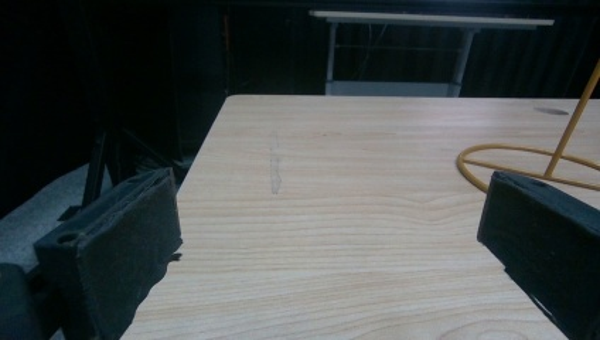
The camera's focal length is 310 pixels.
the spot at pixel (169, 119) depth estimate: 4.6 ft
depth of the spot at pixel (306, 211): 0.8 ft
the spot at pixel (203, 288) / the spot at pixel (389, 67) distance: 6.4 ft
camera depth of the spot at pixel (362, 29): 5.8 ft
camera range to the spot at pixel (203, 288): 0.6 ft
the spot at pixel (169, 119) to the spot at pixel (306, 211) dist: 4.3 ft
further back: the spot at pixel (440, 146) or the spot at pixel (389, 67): The spot at pixel (389, 67)
